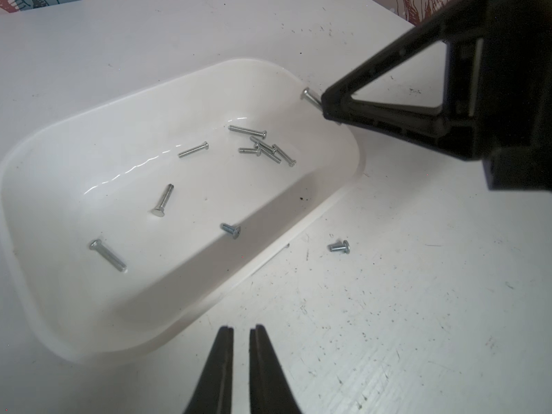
Query: Along the approach vector, what's the offset from the TCP to the short screw at (x=338, y=247), in meters? Digits only.
Result: 0.114
Query: what's the side-to-side gap from the fingers to the short screw at (x=338, y=247)
[meters] Digits only. Positive means right.
Result: 0.090
